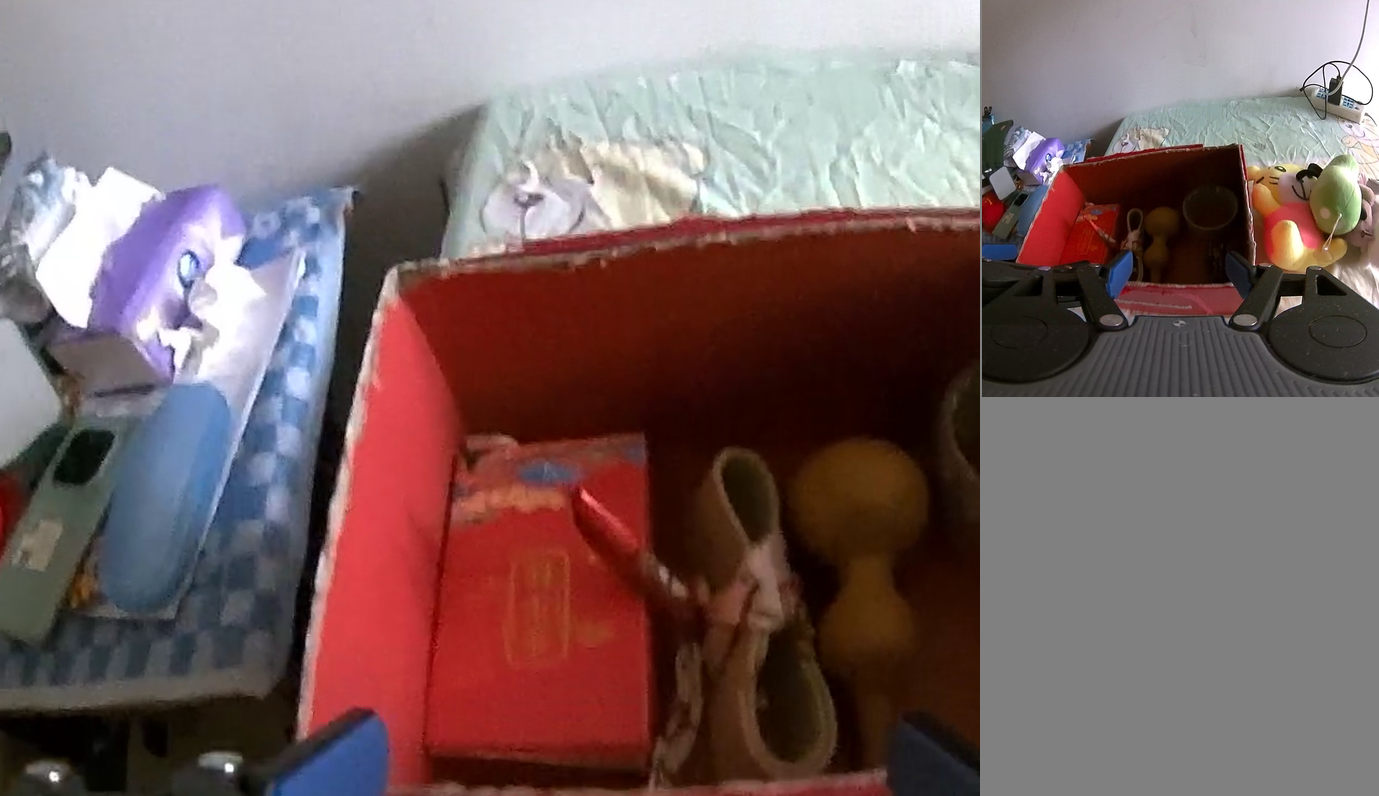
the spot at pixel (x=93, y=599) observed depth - 0.429m.
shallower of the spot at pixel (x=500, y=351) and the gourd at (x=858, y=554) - The gourd at (x=858, y=554).
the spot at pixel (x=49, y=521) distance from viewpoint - 0.467m.
